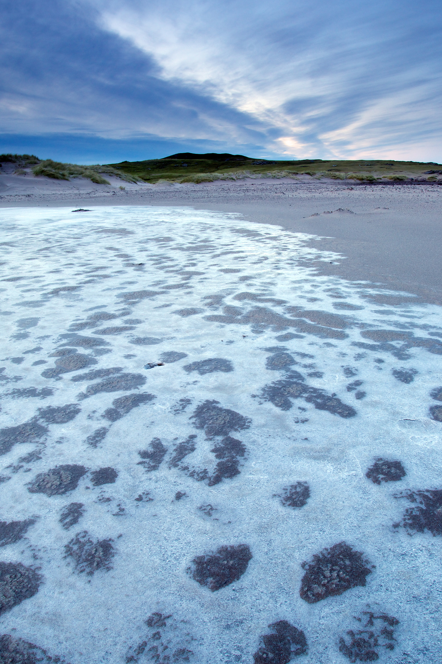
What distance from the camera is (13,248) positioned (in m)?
5.39

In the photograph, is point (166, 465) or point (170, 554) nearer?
point (170, 554)

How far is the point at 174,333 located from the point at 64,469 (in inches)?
47.7

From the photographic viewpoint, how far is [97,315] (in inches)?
110

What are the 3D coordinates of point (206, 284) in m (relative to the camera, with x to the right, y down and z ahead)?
(-0.13, -0.42, 3.49)

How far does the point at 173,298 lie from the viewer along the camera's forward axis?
3127 millimetres

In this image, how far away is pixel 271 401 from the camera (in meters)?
1.75

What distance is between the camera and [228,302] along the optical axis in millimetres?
3007

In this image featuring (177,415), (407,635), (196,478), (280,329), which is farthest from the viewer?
(280,329)

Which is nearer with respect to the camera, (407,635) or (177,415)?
(407,635)

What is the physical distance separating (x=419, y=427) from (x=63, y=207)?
1221 centimetres

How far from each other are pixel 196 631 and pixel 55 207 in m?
12.7

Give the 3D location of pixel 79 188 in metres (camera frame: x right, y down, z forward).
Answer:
(-6.79, -6.89, 18.92)

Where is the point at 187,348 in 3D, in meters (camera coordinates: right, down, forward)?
(-0.19, 0.09, 2.26)

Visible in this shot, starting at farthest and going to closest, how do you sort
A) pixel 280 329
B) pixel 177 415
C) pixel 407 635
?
pixel 280 329
pixel 177 415
pixel 407 635

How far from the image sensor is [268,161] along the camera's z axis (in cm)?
5889

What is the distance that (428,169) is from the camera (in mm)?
35274

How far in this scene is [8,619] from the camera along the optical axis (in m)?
0.93

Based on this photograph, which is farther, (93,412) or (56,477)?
(93,412)

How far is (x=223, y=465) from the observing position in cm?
139

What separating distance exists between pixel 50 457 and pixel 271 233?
5.61 meters

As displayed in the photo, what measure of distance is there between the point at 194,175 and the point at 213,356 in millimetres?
28079

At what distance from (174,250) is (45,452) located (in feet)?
12.8
